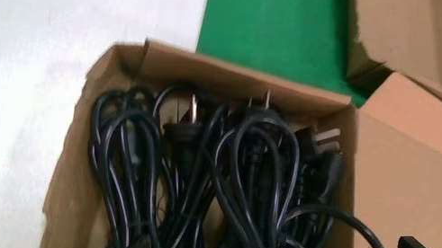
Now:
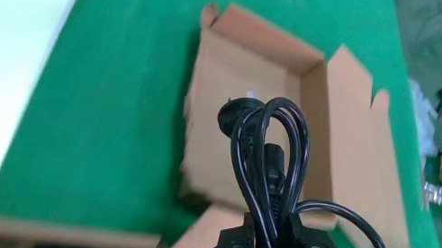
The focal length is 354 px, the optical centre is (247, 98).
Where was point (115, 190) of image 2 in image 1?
[292, 64]
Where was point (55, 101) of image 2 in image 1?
out of view
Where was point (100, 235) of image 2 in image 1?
[304, 86]
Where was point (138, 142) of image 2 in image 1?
[305, 24]
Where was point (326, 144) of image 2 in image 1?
out of view
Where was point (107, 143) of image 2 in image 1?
[280, 22]
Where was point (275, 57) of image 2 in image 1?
out of view
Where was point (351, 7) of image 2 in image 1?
out of view
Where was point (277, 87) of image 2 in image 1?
out of view
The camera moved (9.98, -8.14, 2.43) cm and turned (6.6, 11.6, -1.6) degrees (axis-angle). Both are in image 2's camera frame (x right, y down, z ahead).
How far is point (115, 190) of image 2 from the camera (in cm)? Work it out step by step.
Same point in image 1: (292, 64)
Lens distortion: small
Without the rotation = (292, 64) rotated by (-6.6, -11.6, 1.6) degrees = (220, 105)
Shift in x = 220 - 115 = 105 px
Pixels from centre = 220 - 247 = -27 px
Depth = (focal length * move right - pixels from centre * move ahead) / shift = (354 * 9.98 - (-27) * 2.43) / 105 = (3532.92 - (-65.61)) / 105 = 3598.53 / 105 = 34.3 cm
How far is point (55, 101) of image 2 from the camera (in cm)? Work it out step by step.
Same point in image 1: out of view, so can't triangulate
Depth by eye ~ 33.8 cm
